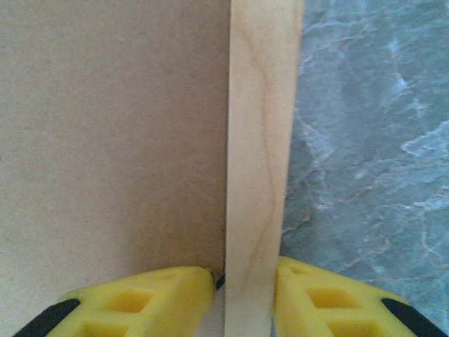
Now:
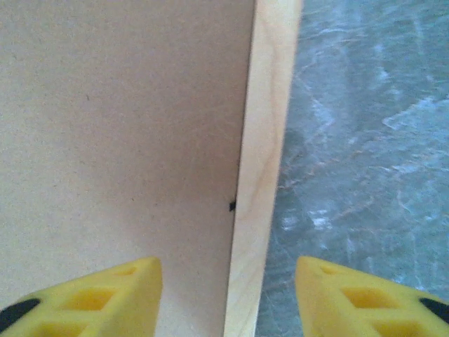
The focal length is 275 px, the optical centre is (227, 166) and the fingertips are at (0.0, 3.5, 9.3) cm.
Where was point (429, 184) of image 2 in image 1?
out of view
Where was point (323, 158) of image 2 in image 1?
[322, 199]
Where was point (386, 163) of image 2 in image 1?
[406, 199]
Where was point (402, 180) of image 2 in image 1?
[427, 218]
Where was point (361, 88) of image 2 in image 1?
[370, 104]
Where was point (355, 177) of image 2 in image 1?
[365, 220]
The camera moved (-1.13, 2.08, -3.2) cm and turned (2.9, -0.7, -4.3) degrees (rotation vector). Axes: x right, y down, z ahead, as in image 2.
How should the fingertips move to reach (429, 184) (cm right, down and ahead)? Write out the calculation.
Same point in image 1: out of view, so can't triangulate
Estimated depth ≈ 12.0 cm
Right of the camera = (x − centre x) × depth / focal length = (429 − 227) × 12.0 / 275 = 8.8 cm
Down from the camera = (y − centre y) × depth / focal length = (184 − 166) × 12.0 / 275 = 0.8 cm
Offset = (right, down, depth) − fingertips = (8.8, 0.8, 12.0) − (0.0, 3.5, 9.3) = (8.8, -2.7, 2.7) cm
Between the fingers? no
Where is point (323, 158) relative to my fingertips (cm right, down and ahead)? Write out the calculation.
Same point in image 1: (322, 199)
Lens distortion: small
With the camera's turn undone = (322, 199) rotated by (-2.9, 0.7, 4.3) degrees = (323, 221)
Shift in y = 221 − 158 = 63 px
Pixels from centre = 221 − 166 = 55 px
Depth = (focal length × move down − pixels from centre × move ahead) / shift = (275 × 2.08 − 55 × (-3.2)) / 63 = (572 − (-176)) / 63 = 748 / 63 = 11.9 cm
Right of the camera = (x − centre x) × depth / focal length = (323 − 227) × 11.9 / 275 = 4.2 cm
Down from the camera = (y − centre y) × depth / focal length = (158 − 166) × 11.9 / 275 = -0.3 cm
Offset = (right, down, depth) − fingertips = (4.2, -0.3, 11.9) − (0.0, 3.5, 9.3) = (4.2, -3.8, 2.6) cm
Between the fingers? no
